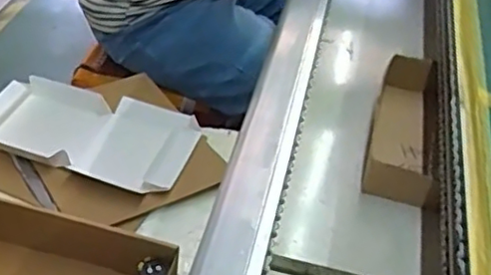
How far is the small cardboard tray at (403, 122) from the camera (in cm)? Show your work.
Endpoints: (419, 58), (395, 202)
Physical size ≈ 17.0 cm
Size in the image = √((419 - 395)² + (202 - 58)²) = 146 px
Focal length ≈ 610 px
Distance from the camera = focal length × physical size / size in the image = 610 × 17.0 / 146 = 71.0 cm
